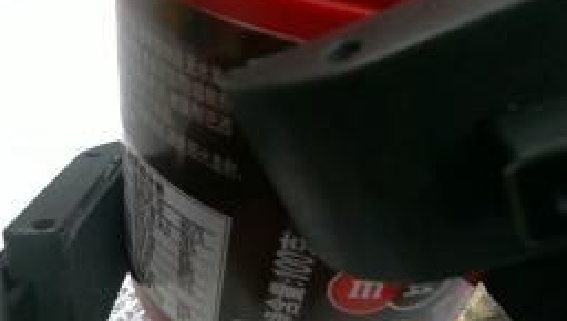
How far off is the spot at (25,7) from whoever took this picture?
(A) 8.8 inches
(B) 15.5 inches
(A)
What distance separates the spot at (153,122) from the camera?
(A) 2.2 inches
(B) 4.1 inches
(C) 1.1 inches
(A)
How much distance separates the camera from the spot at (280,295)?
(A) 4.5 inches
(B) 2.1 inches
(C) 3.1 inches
(B)
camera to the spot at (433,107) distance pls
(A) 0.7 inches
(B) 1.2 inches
(B)
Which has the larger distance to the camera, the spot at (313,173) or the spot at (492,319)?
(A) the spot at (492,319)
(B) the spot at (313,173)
(A)
